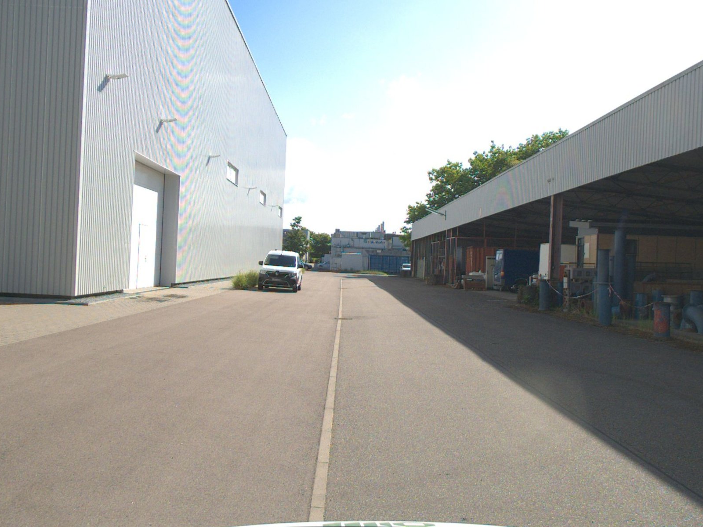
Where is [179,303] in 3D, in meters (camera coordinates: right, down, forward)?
(-5.09, 1.13, 21.01)

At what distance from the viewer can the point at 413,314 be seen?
21201mm

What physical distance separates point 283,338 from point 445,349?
10.7ft

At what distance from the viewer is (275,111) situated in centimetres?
6468

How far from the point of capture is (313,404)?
7.55 metres

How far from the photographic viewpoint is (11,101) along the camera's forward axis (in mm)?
18107

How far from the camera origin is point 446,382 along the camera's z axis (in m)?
9.21

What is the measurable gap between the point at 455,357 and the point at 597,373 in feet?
7.48

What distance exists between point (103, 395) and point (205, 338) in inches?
213

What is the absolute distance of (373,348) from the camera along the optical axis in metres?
12.7

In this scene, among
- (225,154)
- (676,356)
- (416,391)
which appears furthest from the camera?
(225,154)

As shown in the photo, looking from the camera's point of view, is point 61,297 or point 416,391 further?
point 61,297

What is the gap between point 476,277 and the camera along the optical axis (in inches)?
1646

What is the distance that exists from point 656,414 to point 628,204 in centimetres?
3402

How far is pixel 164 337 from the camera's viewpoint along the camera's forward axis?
12.4 m

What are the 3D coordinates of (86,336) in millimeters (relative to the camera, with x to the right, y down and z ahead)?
(-4375, 1153, 11655)

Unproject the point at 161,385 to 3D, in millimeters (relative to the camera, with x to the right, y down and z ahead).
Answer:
(-2150, 1313, 7979)

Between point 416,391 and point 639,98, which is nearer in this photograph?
point 416,391

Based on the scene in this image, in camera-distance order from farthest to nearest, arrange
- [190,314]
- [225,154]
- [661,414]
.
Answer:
[225,154] → [190,314] → [661,414]

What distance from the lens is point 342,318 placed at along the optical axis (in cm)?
2029

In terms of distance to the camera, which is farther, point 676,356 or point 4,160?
point 4,160

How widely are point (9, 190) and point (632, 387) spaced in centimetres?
1573

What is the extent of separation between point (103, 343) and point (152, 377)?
10.1 feet
